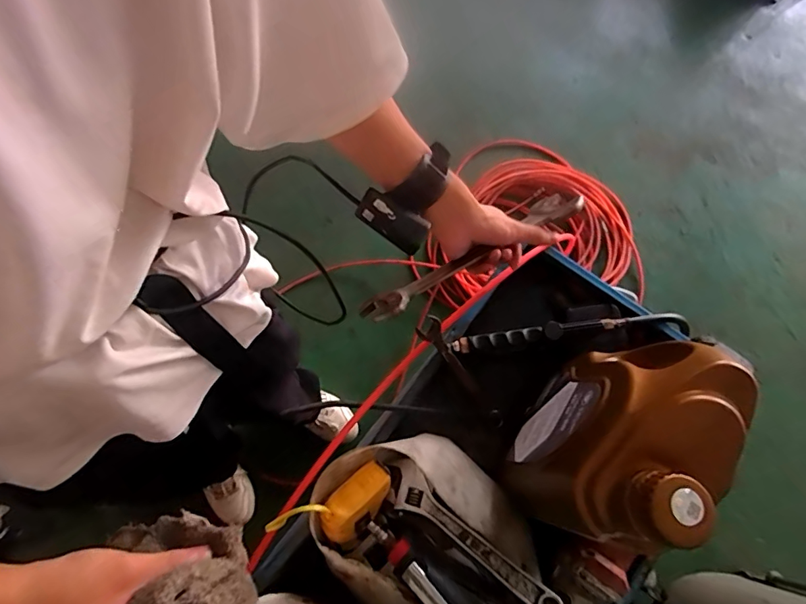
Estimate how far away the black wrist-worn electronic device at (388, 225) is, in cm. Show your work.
Edges: (361, 199), (424, 243)
True size: about 7.3 cm
Size in pixels = sqrt((424 - 361)^2 + (243 - 199)^2) = 77 px
Focal length: about 480 px
Distance = focal length * true size / size in pixels = 480 * 7.3 / 77 = 45.5 cm
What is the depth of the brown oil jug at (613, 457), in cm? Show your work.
Edges: (511, 446), (744, 444)
True size: about 22.8 cm
Size in pixels = sqrt((744 - 511)^2 + (446 - 444)^2) = 233 px
Distance = focal length * true size / size in pixels = 480 * 22.8 / 233 = 47.0 cm
